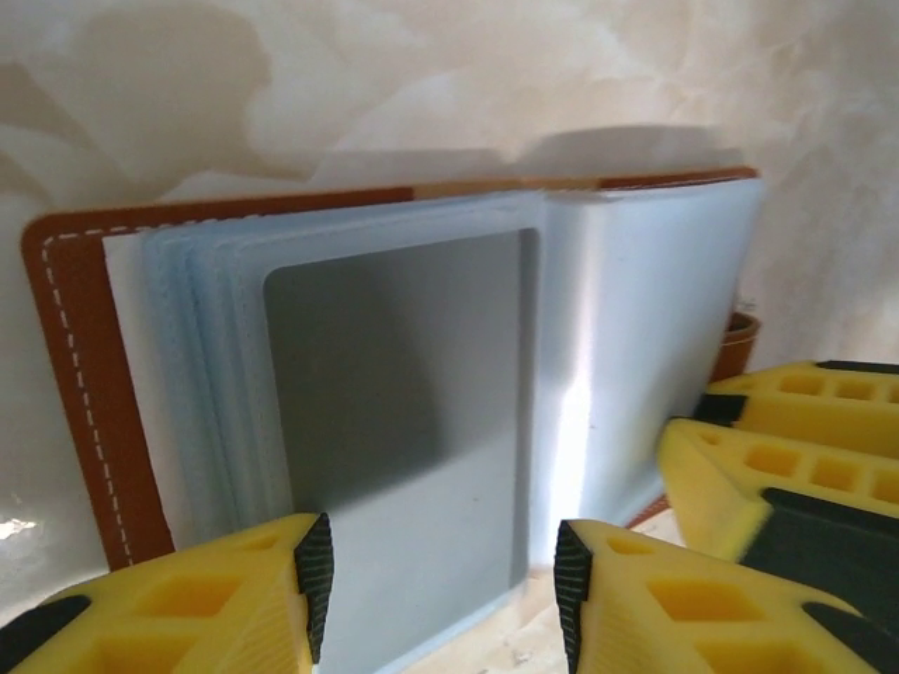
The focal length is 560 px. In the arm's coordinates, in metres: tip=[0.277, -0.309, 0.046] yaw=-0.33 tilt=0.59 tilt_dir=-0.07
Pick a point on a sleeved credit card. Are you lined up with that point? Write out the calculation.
Sleeved credit card: pixel (406, 409)
Where the gripper would land: (402, 501)
Error right in the picture ≈ 0.001 m
Error up in the picture ≈ 0.019 m
Picture right, in the arm's axes = (cos(yaw), sin(yaw)) = (cos(-0.33), sin(-0.33)) = (0.946, -0.324)
Picture up, in the arm's axes = (-sin(yaw), cos(yaw)) = (0.324, 0.946)
Move = error right × picture right + error up × picture up = 0.001 × (0.946, -0.324) + 0.019 × (0.324, 0.946) = (0.007, 0.018) m
New position = tip + move = (0.277, -0.309) + (0.007, 0.018) = (0.284, -0.291) m
Length of the move = √(0.007² + 0.018²) = 0.019 m
Lined up (within 0.02 m)? 0.019 < 0.02, so yes
